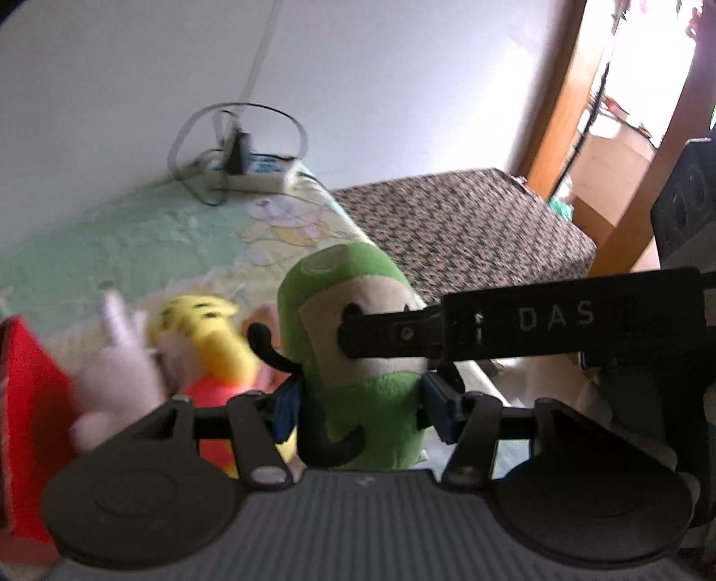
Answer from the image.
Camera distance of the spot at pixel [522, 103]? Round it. 35 in
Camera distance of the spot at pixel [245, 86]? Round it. 19 in
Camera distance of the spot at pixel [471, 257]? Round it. 27 in
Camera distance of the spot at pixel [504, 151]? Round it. 40 in
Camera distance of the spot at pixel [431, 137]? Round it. 32 in
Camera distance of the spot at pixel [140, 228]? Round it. 17 in
